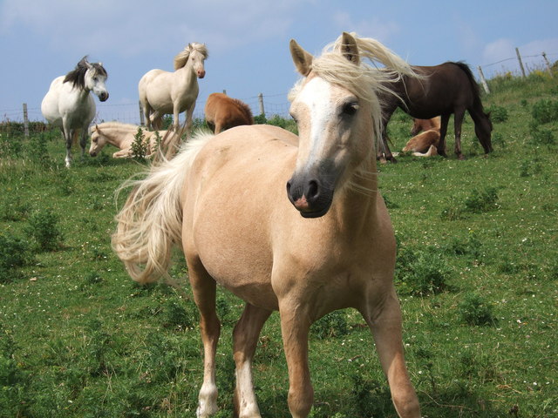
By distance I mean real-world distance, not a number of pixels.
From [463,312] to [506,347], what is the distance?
2.09 ft

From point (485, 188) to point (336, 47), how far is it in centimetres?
739

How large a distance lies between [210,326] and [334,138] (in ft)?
7.58

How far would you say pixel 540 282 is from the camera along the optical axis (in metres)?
6.88

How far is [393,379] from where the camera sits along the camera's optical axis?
3.49 meters

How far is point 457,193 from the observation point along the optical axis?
10945 mm

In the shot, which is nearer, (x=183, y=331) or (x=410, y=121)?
(x=183, y=331)

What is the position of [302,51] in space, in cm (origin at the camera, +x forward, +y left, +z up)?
(347, -12, 80)

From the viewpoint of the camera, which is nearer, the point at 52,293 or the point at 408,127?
the point at 52,293

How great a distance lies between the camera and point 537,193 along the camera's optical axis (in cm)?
1058

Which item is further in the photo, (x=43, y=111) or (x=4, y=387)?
(x=43, y=111)

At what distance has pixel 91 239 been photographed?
31.3 feet

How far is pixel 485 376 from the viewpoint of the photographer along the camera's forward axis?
4746 mm

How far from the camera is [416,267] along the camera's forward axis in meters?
6.85

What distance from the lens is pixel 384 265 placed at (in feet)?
11.6

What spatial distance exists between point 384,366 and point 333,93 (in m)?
1.43

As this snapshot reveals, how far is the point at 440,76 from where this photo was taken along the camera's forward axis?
15.6 m

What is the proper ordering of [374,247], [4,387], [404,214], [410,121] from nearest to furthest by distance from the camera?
[374,247], [4,387], [404,214], [410,121]

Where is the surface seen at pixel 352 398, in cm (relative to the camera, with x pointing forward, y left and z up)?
(431, -46, -120)

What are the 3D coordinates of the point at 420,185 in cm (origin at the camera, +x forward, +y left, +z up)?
(1196, -248, 40)

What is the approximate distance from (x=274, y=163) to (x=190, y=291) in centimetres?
373

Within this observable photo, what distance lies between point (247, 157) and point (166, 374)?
176cm

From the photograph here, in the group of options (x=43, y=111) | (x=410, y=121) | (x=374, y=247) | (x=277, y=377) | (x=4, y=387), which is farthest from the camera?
(x=410, y=121)
